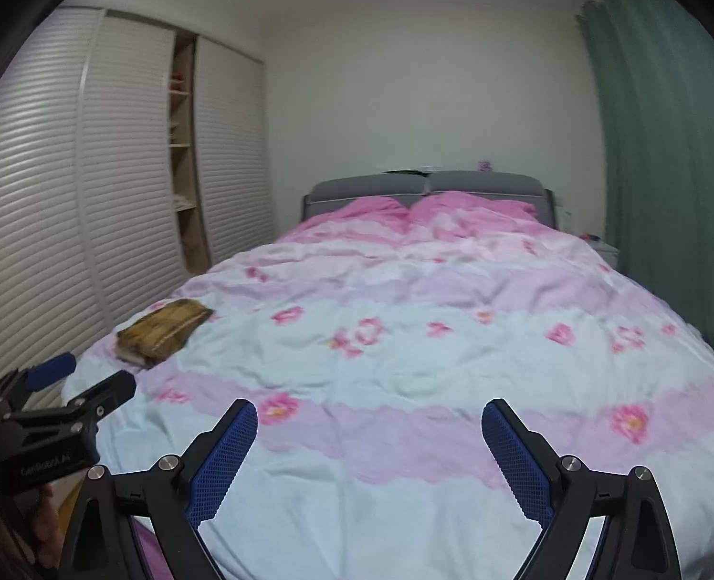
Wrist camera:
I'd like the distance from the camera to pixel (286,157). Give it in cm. Somewhere near 242.0 cm.
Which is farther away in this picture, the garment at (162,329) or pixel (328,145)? Pixel (328,145).
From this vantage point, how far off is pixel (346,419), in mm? Looks like 390 mm.
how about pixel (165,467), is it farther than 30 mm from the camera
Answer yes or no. yes
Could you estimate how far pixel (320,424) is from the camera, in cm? The camera is 38.5 cm from pixel (320,424).
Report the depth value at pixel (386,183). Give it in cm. It's about 205.5 cm away.
